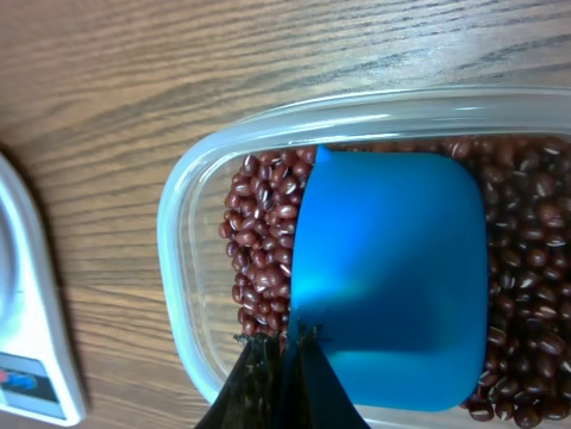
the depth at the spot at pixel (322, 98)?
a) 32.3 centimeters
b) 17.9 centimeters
b
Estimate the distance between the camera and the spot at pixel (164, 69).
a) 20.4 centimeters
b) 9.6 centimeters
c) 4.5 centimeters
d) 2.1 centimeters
a
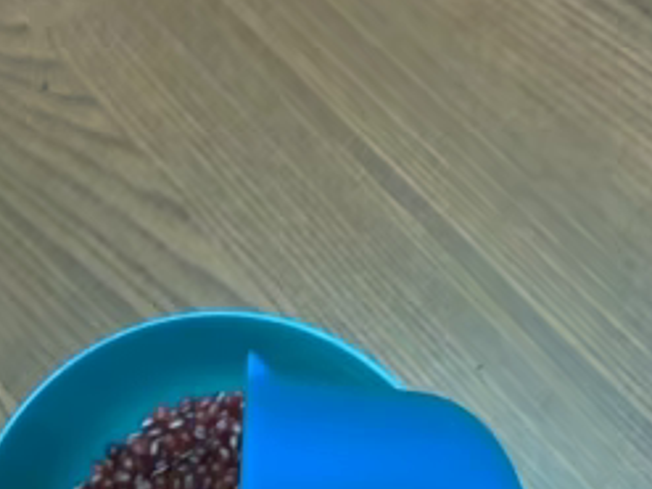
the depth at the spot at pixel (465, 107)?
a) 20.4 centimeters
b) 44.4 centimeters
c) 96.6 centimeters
b
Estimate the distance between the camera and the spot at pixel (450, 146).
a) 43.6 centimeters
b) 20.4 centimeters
a
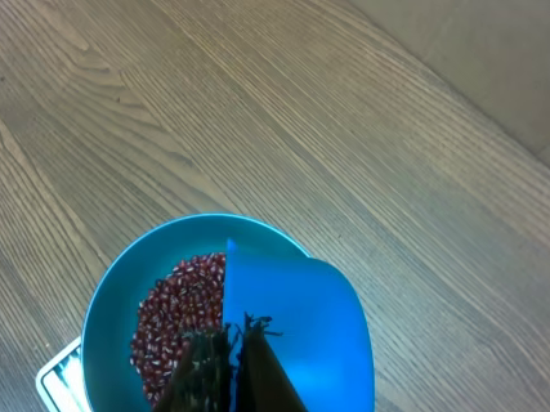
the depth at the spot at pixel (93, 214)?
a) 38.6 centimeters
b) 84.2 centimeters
a
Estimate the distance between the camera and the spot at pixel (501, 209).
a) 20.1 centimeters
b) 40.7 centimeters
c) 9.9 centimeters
b
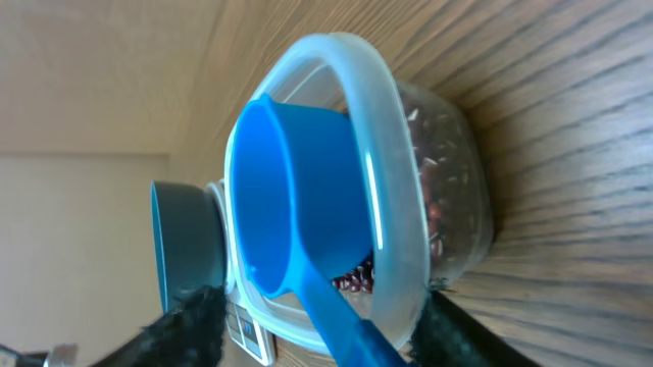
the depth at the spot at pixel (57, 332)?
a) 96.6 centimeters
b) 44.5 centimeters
a
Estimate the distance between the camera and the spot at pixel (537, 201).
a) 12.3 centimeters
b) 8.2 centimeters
a
